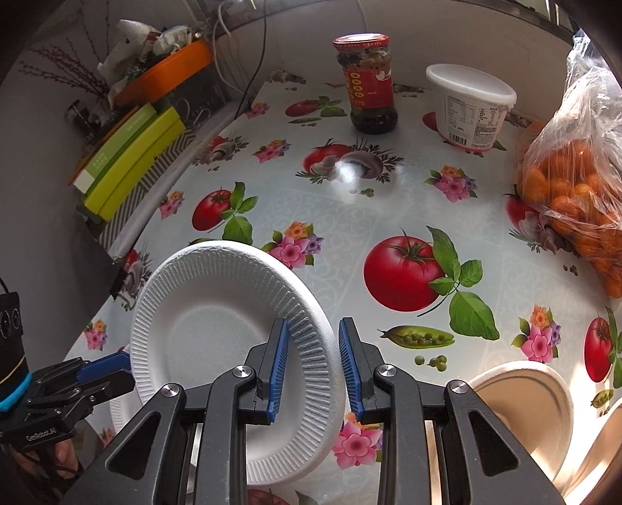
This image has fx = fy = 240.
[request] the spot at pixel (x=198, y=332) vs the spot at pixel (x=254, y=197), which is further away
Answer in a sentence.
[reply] Of the two, the spot at pixel (x=198, y=332) and the spot at pixel (x=254, y=197), the farther is the spot at pixel (x=254, y=197).
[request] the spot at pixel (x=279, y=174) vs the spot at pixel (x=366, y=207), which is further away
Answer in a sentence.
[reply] Of the two, the spot at pixel (x=279, y=174) and the spot at pixel (x=366, y=207), the farther is the spot at pixel (x=279, y=174).
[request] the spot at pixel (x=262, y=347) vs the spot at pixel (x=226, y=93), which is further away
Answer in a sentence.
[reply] Of the two, the spot at pixel (x=262, y=347) and the spot at pixel (x=226, y=93), the farther is the spot at pixel (x=226, y=93).
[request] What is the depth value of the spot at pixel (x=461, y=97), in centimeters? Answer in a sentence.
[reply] Relative to the camera, the spot at pixel (x=461, y=97) sits at a depth of 17.0 cm.
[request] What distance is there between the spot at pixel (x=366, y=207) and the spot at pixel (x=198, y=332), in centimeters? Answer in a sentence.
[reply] Going straight from the spot at pixel (x=366, y=207) to the spot at pixel (x=198, y=332) covers 18.5 cm.
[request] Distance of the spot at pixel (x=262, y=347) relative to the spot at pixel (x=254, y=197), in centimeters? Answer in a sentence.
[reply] The direct distance between the spot at pixel (x=254, y=197) and the spot at pixel (x=262, y=347) works out to 22.1 cm.
